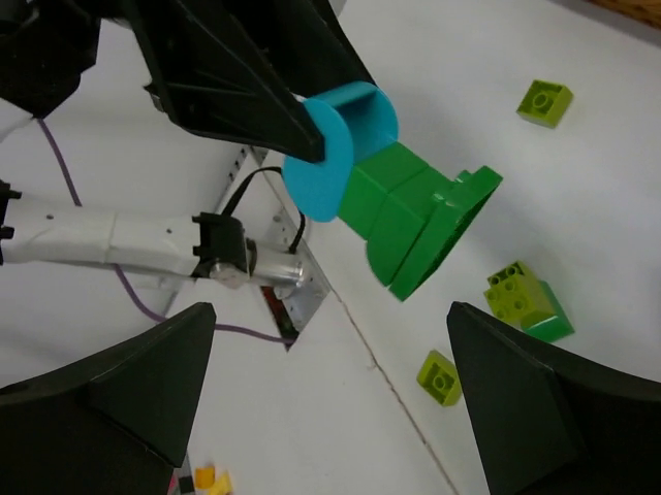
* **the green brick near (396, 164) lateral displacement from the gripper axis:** 2.7 centimeters right
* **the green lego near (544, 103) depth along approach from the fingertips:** 24.4 centimeters
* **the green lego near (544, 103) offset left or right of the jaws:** 18.5 centimeters right
